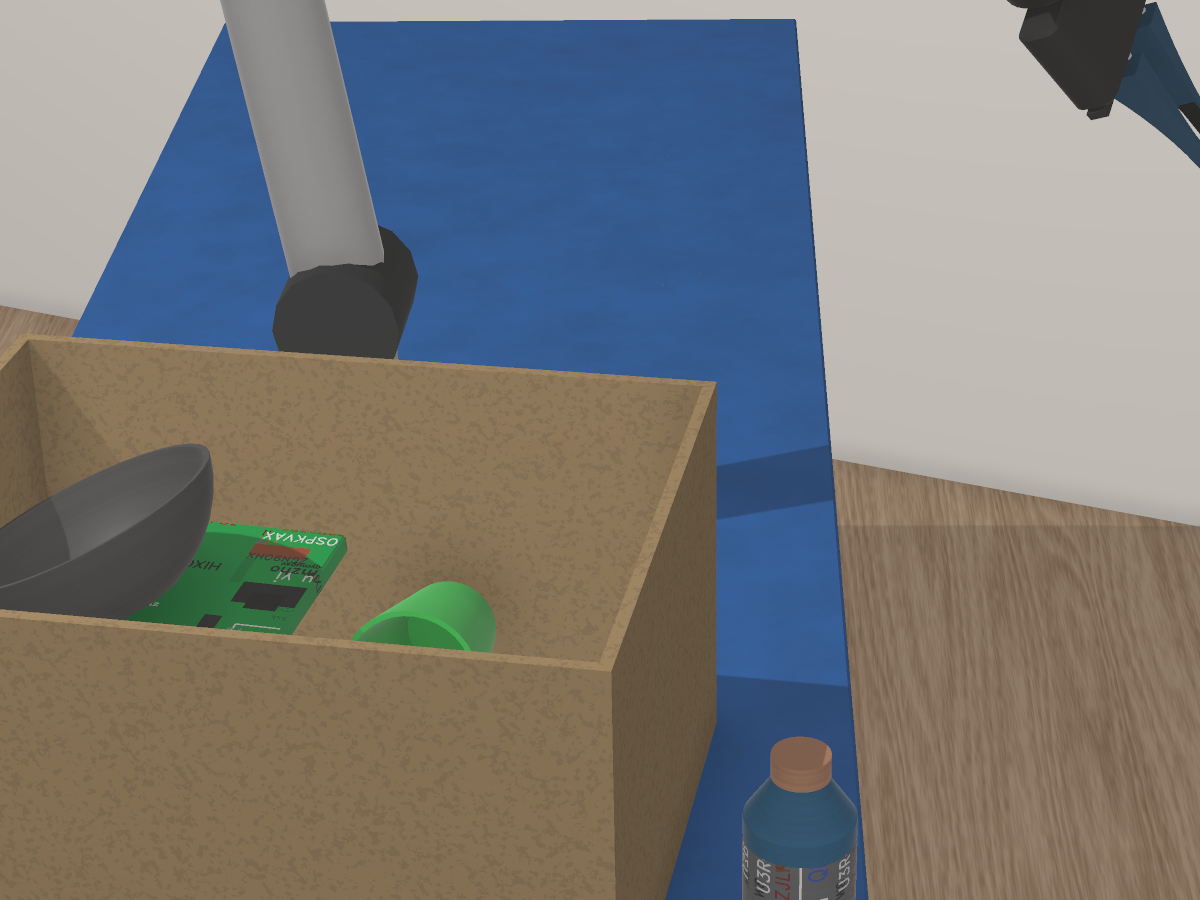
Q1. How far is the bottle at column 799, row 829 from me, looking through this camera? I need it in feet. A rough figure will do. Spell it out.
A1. four feet

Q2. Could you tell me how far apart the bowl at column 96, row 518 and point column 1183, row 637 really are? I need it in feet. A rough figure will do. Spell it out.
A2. seven feet

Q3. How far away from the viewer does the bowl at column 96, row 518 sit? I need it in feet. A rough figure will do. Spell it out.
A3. five feet

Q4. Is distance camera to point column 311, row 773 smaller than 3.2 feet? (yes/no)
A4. no

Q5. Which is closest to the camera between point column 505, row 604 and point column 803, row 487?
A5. point column 505, row 604

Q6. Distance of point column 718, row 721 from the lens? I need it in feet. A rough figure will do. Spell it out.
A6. five feet

